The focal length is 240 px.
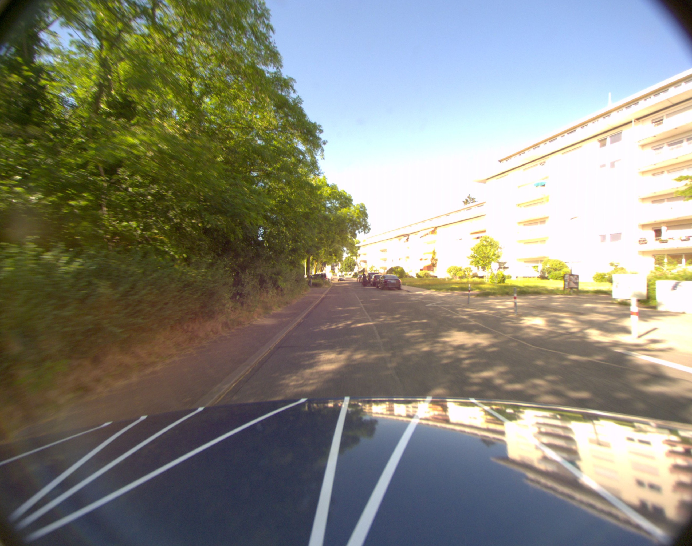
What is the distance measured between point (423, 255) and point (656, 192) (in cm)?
3669

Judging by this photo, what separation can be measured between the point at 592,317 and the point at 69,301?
13942mm

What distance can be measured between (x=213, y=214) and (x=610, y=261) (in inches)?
1567

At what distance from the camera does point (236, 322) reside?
7.57 meters

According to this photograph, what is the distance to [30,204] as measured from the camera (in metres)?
4.53

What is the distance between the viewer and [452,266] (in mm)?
51193

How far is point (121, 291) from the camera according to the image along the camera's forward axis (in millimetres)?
3711

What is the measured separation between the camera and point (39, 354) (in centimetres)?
287

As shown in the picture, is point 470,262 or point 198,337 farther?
point 470,262

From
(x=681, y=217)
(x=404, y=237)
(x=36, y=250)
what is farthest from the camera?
(x=404, y=237)

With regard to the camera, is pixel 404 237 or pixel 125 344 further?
pixel 404 237

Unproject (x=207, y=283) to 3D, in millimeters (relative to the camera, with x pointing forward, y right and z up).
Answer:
(6382, -3664, -213)

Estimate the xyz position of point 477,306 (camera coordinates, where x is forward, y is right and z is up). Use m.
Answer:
(12.73, 6.81, -1.62)

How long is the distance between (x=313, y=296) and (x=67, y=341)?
1435 cm

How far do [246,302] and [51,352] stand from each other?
18.9 feet

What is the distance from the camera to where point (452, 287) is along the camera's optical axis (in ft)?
81.8

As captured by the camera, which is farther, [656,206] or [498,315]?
[656,206]

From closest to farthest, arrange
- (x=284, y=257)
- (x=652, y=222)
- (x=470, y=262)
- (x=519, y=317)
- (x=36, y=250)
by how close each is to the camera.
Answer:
1. (x=36, y=250)
2. (x=519, y=317)
3. (x=284, y=257)
4. (x=652, y=222)
5. (x=470, y=262)

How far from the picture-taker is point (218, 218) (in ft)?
14.9

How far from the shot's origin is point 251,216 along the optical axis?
5.13m

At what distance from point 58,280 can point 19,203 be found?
2865mm

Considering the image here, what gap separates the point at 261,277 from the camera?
11000mm

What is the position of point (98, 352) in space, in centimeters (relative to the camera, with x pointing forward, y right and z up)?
(367, -375, -115)
